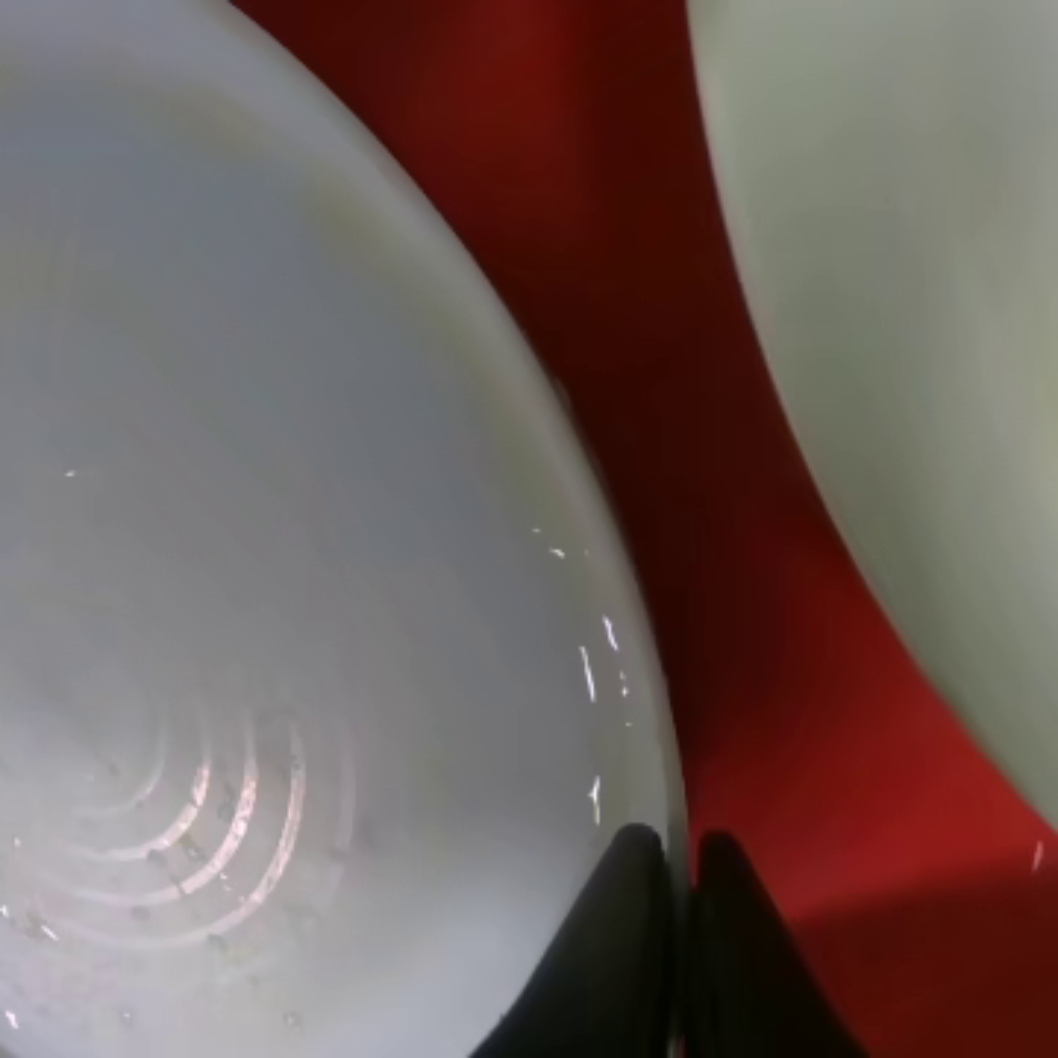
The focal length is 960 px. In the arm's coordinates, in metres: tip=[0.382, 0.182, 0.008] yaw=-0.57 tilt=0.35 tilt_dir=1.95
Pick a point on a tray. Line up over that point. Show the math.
Tray: at (771, 648)
Where the gripper would land: (709, 804)
Error right in the picture ≈ 0.007 m
Error up in the picture ≈ 0.019 m
Picture right, in the arm's axes = (cos(yaw), sin(yaw)) = (cos(-0.57), sin(-0.57)) = (0.842, -0.540)
Picture up, in the arm's axes = (-sin(yaw), cos(yaw)) = (0.540, 0.842)
Move = error right · picture right + error up · picture up = 0.007 · (0.842, -0.540) + 0.019 · (0.540, 0.842) = (0.016, 0.012) m
Goal = tip + move = (0.382, 0.182) + (0.016, 0.012) = (0.398, 0.194) m
Distance to move = √(0.016² + 0.012²) = 0.02000 m
Lined up to begin with (within 0.02 m)? 0.02000 ≥ 0.02, so no
